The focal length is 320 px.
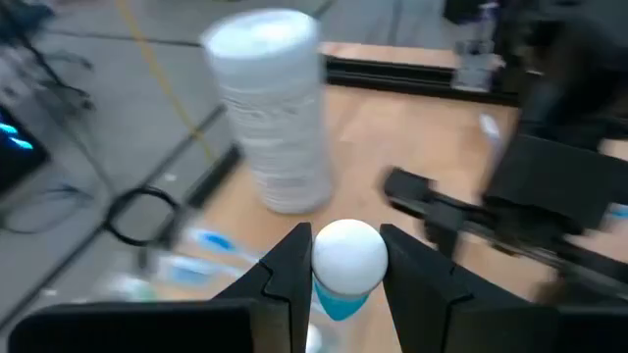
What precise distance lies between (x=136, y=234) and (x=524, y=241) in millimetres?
1625

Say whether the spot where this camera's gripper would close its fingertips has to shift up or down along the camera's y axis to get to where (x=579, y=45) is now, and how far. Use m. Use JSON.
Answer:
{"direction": "up", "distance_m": 0.087}

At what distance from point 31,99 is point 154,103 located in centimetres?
107.3

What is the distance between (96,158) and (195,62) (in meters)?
1.224

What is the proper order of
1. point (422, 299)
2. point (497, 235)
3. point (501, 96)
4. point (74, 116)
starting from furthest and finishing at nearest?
point (74, 116) → point (501, 96) → point (497, 235) → point (422, 299)

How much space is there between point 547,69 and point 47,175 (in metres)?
2.459

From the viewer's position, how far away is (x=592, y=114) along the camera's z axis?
0.178 metres

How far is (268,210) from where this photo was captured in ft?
1.359

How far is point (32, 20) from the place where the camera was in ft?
7.814

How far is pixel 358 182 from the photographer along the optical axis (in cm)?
42.9

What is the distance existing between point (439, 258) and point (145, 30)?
162.63 inches

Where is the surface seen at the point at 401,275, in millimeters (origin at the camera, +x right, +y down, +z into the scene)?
(23, 25, 84)

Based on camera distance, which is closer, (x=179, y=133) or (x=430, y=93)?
(x=430, y=93)

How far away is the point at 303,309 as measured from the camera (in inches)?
3.06

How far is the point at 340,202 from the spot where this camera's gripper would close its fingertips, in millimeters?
301

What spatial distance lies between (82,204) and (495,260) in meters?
1.983

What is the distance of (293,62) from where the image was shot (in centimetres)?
26.8

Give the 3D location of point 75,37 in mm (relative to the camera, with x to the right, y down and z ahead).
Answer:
(-2653, -1562, 3456)

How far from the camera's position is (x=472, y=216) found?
0.202 m

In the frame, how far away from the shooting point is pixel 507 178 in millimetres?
183

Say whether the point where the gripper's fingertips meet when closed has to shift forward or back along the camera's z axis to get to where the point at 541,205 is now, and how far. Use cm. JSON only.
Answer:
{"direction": "forward", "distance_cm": 6.0}

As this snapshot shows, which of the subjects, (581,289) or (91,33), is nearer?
(581,289)

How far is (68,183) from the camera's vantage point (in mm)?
1821

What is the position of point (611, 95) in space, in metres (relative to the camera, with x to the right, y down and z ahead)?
(0.153, -0.044, 0.163)

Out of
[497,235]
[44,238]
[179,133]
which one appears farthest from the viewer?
[179,133]

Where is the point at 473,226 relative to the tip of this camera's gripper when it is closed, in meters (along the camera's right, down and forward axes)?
(0.092, 0.012, 0.096)

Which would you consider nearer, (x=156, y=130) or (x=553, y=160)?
(x=553, y=160)
